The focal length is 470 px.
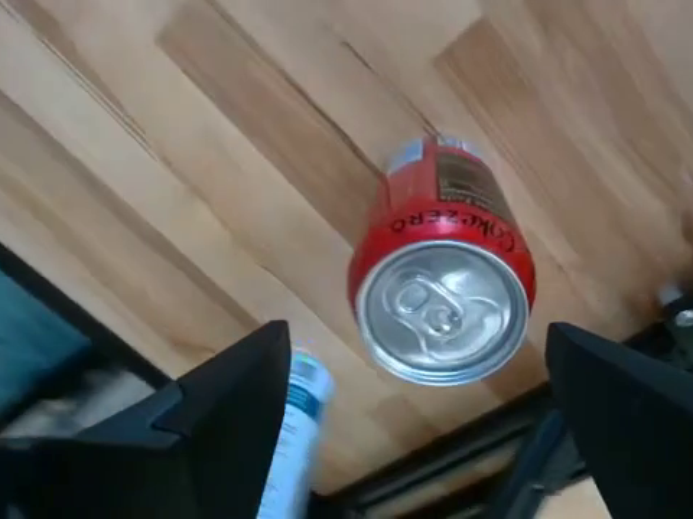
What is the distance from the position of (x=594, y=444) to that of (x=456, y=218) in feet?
0.248

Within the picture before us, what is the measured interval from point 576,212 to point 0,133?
335 mm

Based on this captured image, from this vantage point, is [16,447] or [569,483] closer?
[16,447]

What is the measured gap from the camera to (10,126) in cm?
28.8

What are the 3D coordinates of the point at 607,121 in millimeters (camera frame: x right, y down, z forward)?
(129, -68, 221)

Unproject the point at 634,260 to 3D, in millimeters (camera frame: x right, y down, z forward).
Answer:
(162, 0, 250)

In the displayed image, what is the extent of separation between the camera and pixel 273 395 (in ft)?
0.300

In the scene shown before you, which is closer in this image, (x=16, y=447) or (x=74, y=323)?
(x=16, y=447)

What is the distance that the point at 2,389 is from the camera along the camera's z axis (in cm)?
39.3

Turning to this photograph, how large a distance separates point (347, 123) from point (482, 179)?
9.4cm

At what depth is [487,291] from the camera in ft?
0.460

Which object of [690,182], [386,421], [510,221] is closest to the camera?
[510,221]

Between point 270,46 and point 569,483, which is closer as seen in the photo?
point 270,46

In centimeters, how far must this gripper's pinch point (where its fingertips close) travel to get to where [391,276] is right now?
3.8

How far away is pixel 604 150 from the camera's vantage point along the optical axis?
0.227 meters

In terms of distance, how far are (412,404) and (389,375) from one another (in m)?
0.030

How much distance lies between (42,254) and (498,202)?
0.307 metres

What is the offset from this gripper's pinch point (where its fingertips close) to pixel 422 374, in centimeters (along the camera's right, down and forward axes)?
(0.6, 1.9, 4.6)

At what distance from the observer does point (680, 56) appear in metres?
0.202

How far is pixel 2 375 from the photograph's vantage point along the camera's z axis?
15.18 inches

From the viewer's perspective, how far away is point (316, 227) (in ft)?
0.917

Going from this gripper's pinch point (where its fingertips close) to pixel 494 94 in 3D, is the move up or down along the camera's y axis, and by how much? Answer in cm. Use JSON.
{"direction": "up", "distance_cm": 10.1}

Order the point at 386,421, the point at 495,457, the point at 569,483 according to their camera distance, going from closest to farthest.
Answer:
the point at 569,483 → the point at 495,457 → the point at 386,421

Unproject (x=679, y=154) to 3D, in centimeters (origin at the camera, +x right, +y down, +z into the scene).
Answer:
(16.7, -5.3, 22.0)

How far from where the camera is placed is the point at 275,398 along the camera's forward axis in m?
0.093

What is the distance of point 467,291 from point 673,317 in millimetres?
174

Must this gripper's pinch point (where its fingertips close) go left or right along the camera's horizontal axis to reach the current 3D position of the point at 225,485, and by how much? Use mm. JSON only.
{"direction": "left", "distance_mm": 38}
